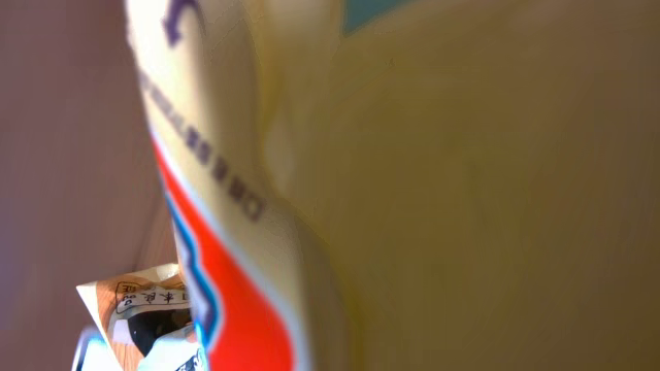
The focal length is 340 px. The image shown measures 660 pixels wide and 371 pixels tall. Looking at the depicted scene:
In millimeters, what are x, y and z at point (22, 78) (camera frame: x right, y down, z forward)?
(-286, -99, 311)

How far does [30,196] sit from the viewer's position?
1.004 ft

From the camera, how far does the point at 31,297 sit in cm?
35.3

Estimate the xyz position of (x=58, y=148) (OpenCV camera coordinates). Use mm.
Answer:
(-253, -33, 312)

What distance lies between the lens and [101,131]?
0.324 meters

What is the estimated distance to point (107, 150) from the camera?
331mm

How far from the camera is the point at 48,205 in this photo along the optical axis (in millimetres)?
317

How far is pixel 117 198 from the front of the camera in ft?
1.196

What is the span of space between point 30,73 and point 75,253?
187 millimetres

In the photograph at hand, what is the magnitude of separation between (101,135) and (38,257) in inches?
5.53

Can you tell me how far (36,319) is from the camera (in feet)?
1.230

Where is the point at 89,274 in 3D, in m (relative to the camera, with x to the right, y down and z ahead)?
(-0.284, 0.108, 0.396)

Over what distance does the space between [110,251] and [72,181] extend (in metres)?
0.116

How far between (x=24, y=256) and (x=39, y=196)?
2.58 inches

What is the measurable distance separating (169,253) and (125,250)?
0.210ft

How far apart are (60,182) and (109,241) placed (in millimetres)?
103

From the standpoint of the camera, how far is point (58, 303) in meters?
0.385

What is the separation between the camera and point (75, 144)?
31.7 cm
